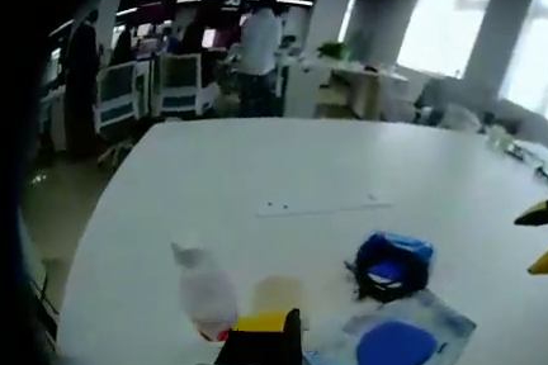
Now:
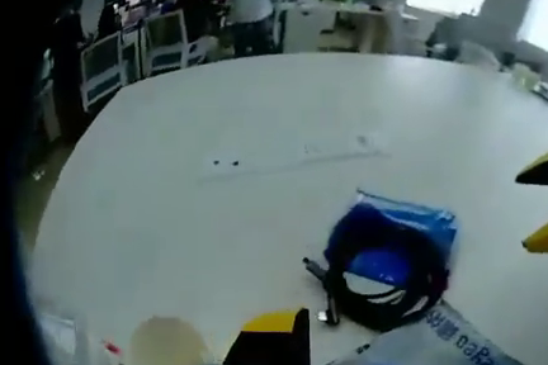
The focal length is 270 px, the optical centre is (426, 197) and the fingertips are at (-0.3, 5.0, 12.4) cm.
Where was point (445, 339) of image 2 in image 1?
[426, 306]
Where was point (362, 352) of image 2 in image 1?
[377, 311]
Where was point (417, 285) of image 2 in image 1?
[410, 280]
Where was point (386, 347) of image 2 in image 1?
[390, 309]
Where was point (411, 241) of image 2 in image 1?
[405, 257]
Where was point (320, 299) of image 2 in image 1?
[352, 285]
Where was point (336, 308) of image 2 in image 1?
[362, 290]
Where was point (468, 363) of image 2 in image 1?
[439, 320]
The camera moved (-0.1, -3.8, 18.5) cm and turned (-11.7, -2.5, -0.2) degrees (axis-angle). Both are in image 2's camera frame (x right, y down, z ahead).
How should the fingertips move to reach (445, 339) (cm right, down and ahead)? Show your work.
In image 1: (426, 306)
Lens distortion: significant, but it mostly cancels in the depth
Without the rotation = (426, 306) rotated by (11.7, 2.5, 0.2) degrees = (437, 246)
Parallax in y = 246 - 339 = -93 px
Pixels from centre = 246 - 197 = 49 px
Depth = (focal length × move down - pixels from centre × move ahead) / parallax = (270 × (-3.8) - 49 × 18.5) / (-93) = (-1026 - 906.5) / (-93) = -1932.5 / (-93) = 20.8 cm
Right of the camera ≈ 1.7 cm
Down from the camera ≈ 12.0 cm
From the fingertips = (right, down, depth) - fingertips = (1.7, 12.0, 20.8) - (-0.3, 5.0, 12.4) = (2.0, 7.0, 8.4) cm
Would the fingertips close on that exact spot? no
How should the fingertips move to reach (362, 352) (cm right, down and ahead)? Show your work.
In image 1: (377, 311)
Lens distortion: too large to triangulate
Estimated depth ≈ 17.6 cm
Right of the camera ≈ -4.9 cm
Down from the camera ≈ 11.8 cm
From the fingertips = (right, down, depth) - fingertips = (-4.9, 11.8, 17.6) - (-0.3, 5.0, 12.4) = (-4.6, 6.8, 5.2) cm
Would the fingertips close on that exact spot? no
